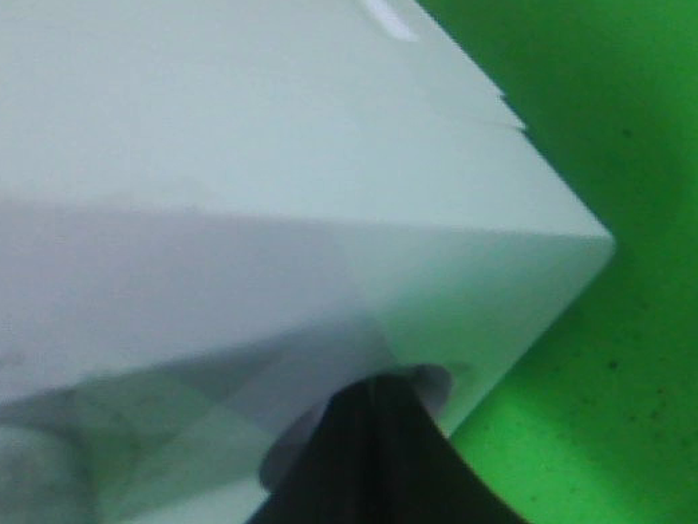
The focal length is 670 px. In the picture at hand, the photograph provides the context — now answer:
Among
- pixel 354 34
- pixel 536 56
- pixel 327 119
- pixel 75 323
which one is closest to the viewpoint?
pixel 75 323

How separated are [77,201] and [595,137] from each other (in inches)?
4.09

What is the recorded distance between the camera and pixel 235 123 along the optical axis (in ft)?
0.25

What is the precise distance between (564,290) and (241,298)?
5.9cm

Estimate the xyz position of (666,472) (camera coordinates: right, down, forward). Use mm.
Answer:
(55, 37, 118)

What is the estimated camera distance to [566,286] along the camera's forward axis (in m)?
0.11

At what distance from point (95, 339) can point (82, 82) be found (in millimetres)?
26

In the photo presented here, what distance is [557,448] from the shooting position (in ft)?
0.44

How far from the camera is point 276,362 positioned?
86 millimetres

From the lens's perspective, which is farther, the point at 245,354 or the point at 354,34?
the point at 354,34

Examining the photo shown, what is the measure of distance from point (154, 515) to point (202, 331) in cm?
4.1

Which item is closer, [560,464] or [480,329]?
[480,329]

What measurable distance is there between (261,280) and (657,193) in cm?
8.1

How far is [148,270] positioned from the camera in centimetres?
6.4

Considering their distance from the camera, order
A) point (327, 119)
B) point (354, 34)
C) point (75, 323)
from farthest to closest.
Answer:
point (354, 34) > point (327, 119) > point (75, 323)

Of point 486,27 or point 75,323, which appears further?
point 486,27

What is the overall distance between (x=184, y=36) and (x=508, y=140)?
56mm

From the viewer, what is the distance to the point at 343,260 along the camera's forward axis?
3.05 inches

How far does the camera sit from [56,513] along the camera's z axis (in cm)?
6.9

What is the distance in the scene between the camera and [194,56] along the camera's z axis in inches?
3.19

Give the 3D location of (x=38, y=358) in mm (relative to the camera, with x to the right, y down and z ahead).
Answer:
(-30, 9, 65)

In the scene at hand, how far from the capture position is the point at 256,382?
8.7 cm

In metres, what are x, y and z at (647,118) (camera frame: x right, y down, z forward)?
(0.054, -0.026, 0.122)
